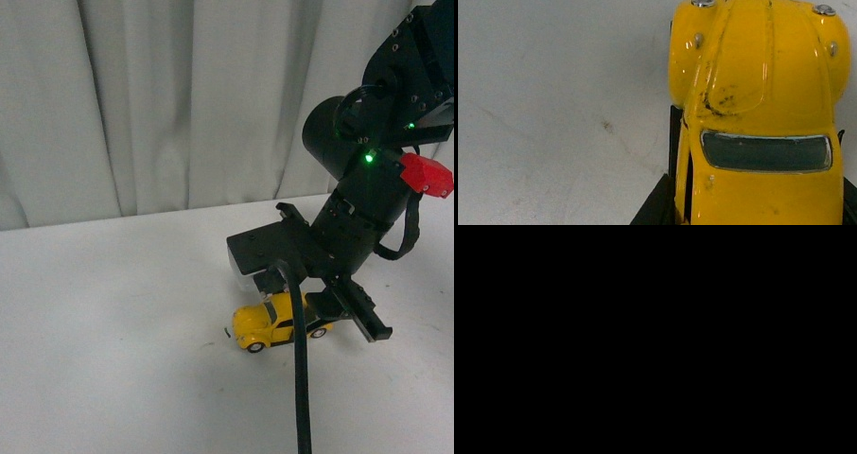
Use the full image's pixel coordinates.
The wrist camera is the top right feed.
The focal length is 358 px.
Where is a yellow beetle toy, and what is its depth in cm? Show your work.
Location: (761, 150)
Endpoints: (677, 152), (840, 152)
Size in the image = 840 − 677 = 163 px
Actual size ≈ 3.7 cm
Depth = focal length × actual size ÷ size in the image = 358 × 3.7 ÷ 163 = 8.1 cm
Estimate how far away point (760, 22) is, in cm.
8.2
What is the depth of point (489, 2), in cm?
10.3
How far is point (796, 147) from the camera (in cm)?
8.0
